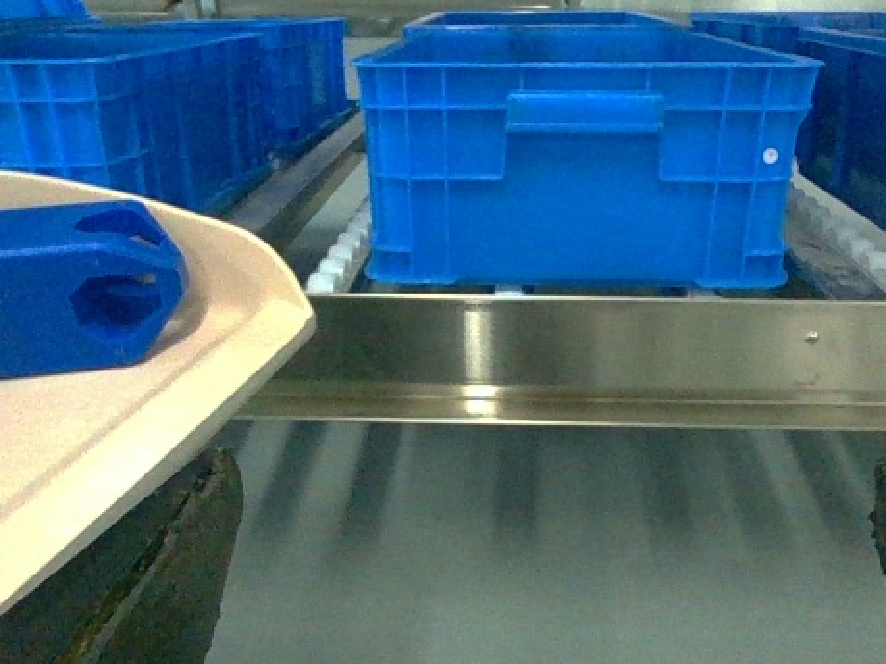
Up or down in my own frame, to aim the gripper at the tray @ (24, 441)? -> Down.
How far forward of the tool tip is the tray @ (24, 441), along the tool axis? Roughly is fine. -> Around 107 mm.
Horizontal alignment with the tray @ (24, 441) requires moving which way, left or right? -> Left.
